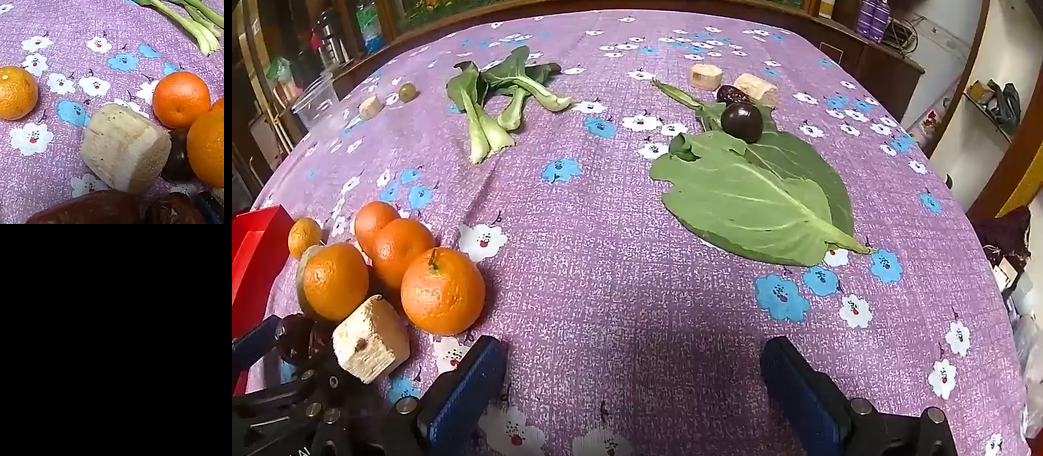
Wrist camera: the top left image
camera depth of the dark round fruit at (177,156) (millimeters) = 108
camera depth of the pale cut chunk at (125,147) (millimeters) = 94
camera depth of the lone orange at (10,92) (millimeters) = 125
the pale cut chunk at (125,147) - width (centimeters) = 3.8
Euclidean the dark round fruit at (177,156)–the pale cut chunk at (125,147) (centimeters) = 3.2
